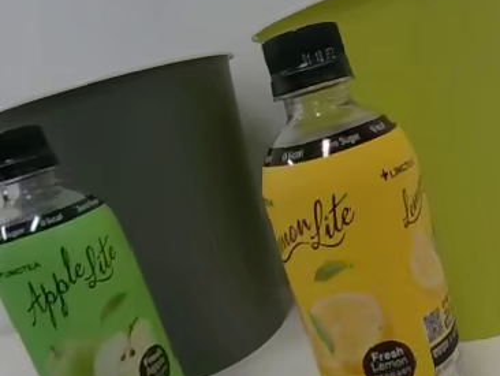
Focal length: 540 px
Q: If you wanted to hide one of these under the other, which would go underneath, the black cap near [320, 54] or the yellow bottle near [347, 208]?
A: The black cap.
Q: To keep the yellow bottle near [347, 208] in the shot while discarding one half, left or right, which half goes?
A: Left.
